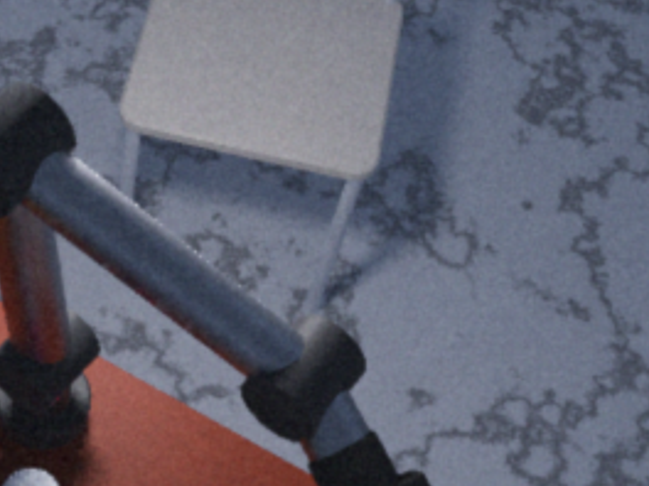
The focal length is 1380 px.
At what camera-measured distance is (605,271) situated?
9.364 feet

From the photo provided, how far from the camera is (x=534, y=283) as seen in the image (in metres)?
2.81

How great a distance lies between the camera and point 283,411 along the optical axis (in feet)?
4.08

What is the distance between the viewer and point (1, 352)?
1.36 metres

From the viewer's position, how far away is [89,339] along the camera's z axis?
1.39 meters
